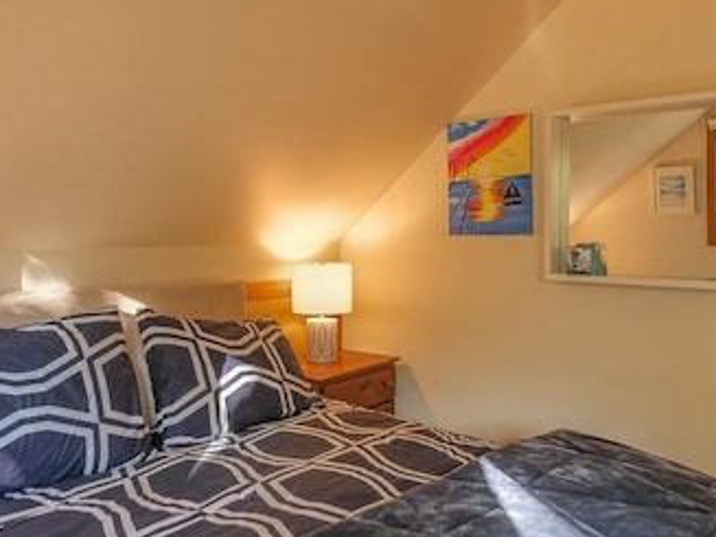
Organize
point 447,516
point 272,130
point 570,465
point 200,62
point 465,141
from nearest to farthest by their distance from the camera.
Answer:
1. point 447,516
2. point 570,465
3. point 200,62
4. point 272,130
5. point 465,141

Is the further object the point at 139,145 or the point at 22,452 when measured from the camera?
the point at 139,145

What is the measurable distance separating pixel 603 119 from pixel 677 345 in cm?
91

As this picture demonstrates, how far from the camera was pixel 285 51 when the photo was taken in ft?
7.60

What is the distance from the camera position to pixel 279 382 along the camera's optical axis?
7.48 feet

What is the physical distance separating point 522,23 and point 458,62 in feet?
0.99

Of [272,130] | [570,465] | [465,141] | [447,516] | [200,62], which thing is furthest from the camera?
[465,141]

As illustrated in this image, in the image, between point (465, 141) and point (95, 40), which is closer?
point (95, 40)

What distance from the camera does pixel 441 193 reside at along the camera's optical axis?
3.33 meters

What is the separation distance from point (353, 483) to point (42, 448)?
77 cm

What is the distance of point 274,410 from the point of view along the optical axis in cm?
222

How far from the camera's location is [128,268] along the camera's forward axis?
8.85 ft

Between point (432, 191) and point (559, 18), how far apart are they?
91cm

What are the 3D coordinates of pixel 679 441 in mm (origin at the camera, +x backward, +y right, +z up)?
(-2746, 1198, -652)

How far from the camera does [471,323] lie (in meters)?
3.24

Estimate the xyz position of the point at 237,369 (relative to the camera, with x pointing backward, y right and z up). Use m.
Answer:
(-2.20, -0.39, -0.32)

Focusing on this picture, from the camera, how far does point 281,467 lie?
181 centimetres

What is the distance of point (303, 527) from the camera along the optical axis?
1.44m

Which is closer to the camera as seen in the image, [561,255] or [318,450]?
[318,450]

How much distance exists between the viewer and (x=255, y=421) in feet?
7.11

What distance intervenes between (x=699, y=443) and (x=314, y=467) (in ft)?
5.41

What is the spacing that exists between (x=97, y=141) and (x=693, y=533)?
1.90m

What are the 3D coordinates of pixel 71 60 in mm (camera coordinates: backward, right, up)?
(-1859, -795, 574)
